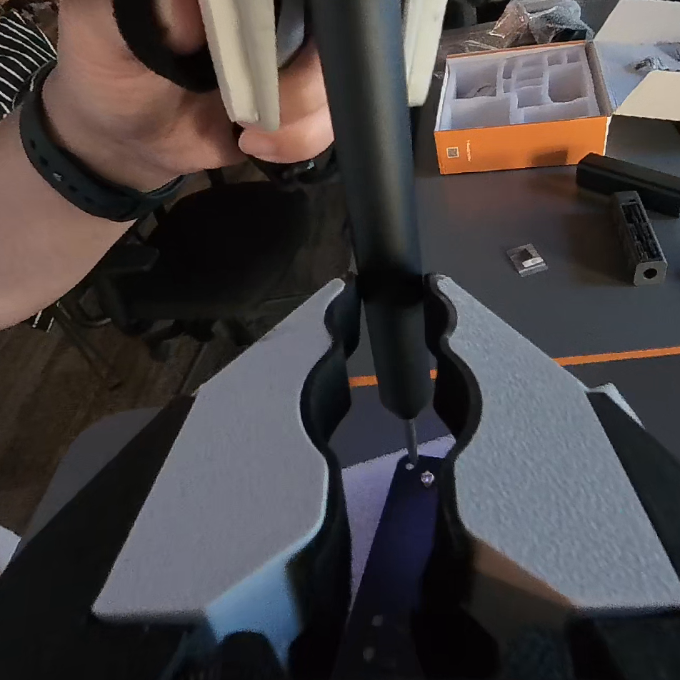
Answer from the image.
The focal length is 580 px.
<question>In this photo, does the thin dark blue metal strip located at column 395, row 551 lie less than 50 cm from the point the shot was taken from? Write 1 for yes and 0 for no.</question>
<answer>1</answer>
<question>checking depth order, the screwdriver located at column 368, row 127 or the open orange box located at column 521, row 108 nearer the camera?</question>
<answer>The screwdriver.</answer>
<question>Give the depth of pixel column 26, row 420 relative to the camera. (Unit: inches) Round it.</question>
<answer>About 77 in from the camera.</answer>
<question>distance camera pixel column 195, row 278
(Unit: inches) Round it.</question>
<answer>Estimated at 57 in.</answer>
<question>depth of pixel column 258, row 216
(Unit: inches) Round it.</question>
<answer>Somewhere near 62 in.</answer>
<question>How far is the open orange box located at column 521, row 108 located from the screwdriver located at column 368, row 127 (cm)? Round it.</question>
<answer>I get 102 cm.</answer>
